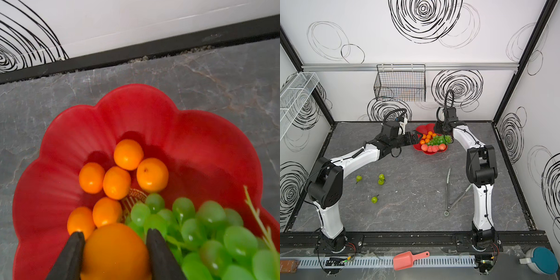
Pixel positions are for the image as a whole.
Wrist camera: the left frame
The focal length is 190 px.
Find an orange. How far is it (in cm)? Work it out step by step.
Location: (114, 259)
Edge pixels: (83, 262), (149, 262)
Size in the image = 149 - 83 = 66 px
Actual size ≈ 2.6 cm
Depth = focal length · actual size / size in the image = 190 · 2.6 / 66 = 7.5 cm
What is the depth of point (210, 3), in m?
0.22
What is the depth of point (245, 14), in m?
0.22
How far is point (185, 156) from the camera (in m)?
0.19
